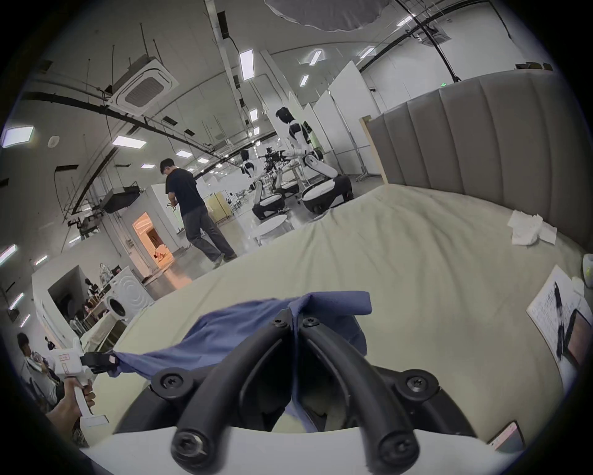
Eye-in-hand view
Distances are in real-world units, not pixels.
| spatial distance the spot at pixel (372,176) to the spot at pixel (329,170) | 3.5 ft |
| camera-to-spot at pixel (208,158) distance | 23.1 ft |
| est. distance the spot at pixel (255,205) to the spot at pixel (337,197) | 6.6 ft |
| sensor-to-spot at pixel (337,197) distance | 7.3 ft |
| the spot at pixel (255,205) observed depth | 11.9 ft |
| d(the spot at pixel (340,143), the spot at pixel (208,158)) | 21.8 ft |
